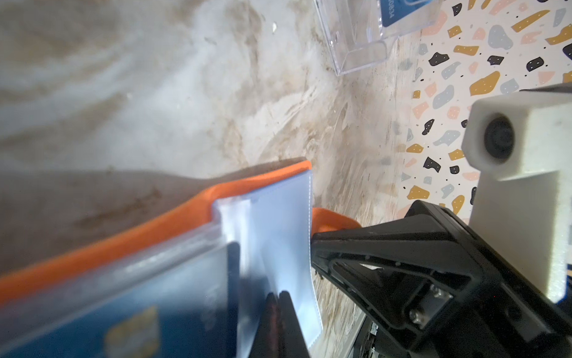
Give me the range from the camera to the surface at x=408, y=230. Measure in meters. 0.129 m
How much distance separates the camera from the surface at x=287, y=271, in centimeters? 10.9 cm
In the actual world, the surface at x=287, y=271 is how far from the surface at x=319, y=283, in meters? 0.072 m
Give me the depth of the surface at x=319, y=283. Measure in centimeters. 16.8 cm
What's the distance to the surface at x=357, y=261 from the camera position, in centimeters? 12.1 cm
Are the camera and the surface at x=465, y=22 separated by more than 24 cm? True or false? true
